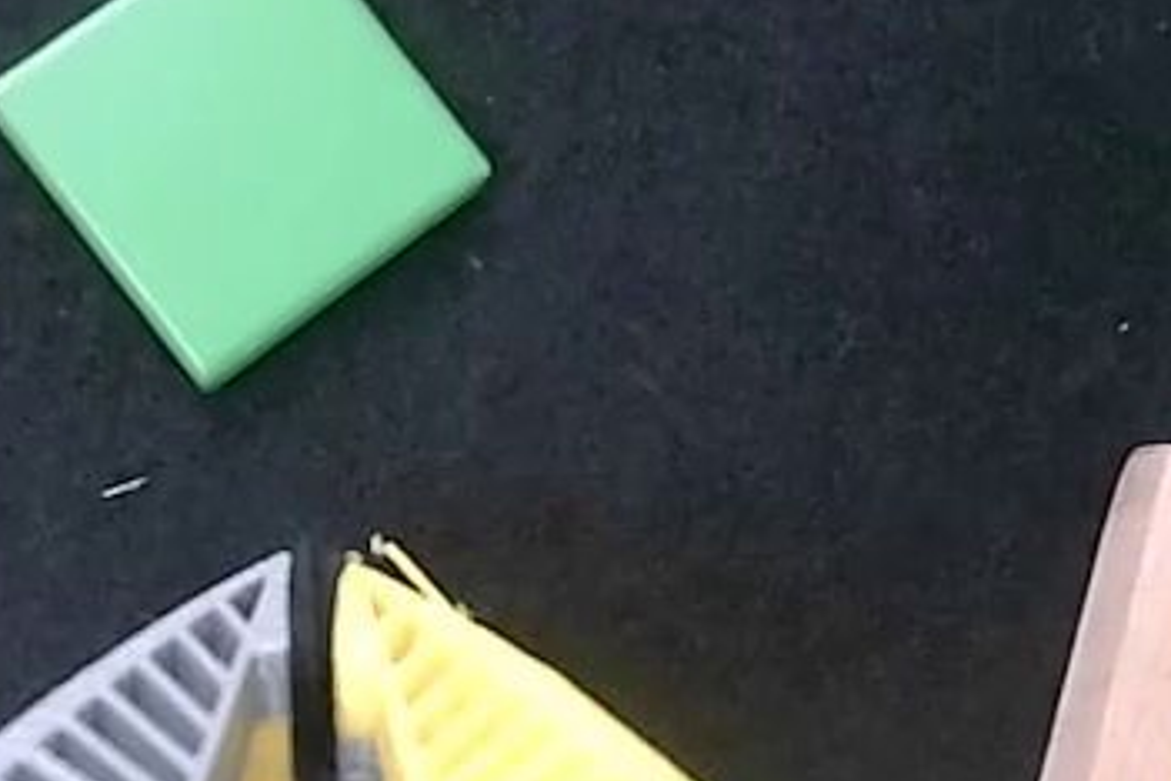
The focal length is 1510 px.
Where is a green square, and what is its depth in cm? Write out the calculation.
Location: (235, 145)
Edge pixels: (90, 247), (383, 25)
Span in pixels = sqrt((383 - 90)^2 + (247 - 25)^2) = 368 px
Real span: about 3.5 cm
Distance from the camera = focal length * real span / span in pixels = 1510 * 3.5 / 368 = 14.4 cm
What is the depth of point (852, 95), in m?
0.158
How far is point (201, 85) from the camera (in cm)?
14.4
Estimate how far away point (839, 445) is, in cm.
15.4
